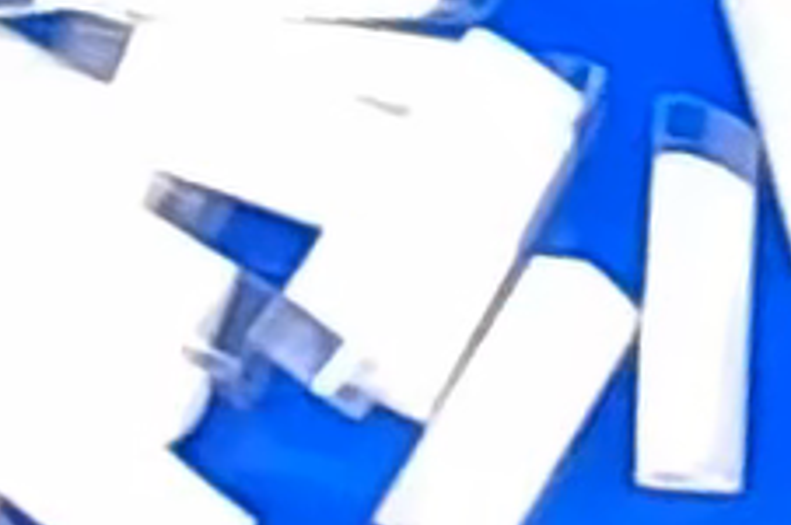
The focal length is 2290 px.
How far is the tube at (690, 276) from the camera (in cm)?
38.7
